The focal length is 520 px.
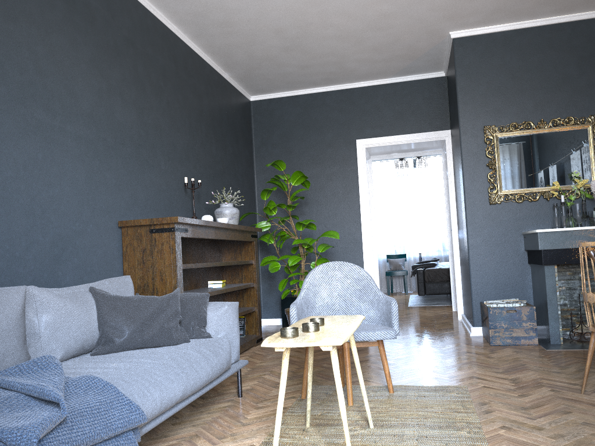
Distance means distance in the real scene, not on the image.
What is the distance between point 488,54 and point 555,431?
3869mm

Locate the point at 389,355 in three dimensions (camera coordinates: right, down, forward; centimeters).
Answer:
(76, 103, 427)

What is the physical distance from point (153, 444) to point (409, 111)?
199 inches

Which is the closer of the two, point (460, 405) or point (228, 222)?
point (460, 405)

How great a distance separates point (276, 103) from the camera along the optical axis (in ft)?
22.1

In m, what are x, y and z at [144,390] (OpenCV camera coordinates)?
(-0.61, 0.64, 2.06)

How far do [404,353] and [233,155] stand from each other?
3.06 metres

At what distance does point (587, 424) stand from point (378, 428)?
3.16 feet

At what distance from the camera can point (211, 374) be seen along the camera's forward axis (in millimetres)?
2606

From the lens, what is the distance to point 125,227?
3.59m

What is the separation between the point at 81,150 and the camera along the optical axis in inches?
128

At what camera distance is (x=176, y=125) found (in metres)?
4.60

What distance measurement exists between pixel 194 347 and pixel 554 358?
2.68 m

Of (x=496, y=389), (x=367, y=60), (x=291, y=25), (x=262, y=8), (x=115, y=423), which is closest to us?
(x=115, y=423)

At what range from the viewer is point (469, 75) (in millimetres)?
5097

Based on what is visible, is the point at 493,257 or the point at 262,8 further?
the point at 493,257

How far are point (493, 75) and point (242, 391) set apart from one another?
383 cm

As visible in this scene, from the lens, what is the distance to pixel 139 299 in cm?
271

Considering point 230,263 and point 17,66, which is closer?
point 17,66

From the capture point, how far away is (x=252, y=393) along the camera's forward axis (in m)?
3.29

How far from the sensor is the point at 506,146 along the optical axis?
196 inches

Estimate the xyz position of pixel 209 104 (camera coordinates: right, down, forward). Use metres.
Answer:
(-0.92, -1.33, 5.40)

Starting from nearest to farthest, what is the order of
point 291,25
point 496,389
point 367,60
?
point 496,389 → point 291,25 → point 367,60
